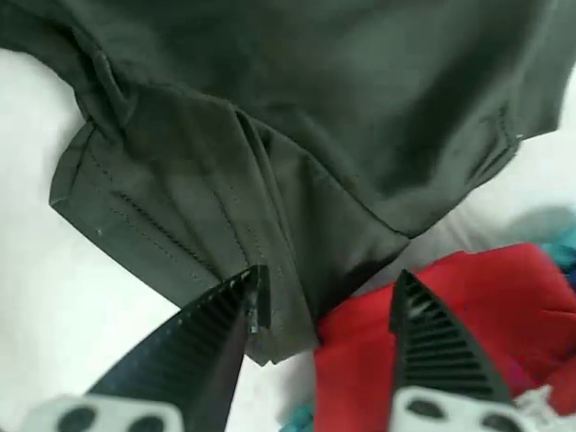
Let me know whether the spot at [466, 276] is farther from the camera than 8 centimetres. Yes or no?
yes

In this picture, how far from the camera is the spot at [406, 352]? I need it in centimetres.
9.1 centimetres

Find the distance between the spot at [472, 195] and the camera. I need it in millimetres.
184 millimetres

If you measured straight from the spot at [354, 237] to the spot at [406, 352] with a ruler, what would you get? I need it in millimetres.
85 millimetres

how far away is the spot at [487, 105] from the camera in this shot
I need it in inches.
6.7 inches

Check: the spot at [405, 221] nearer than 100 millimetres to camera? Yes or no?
no

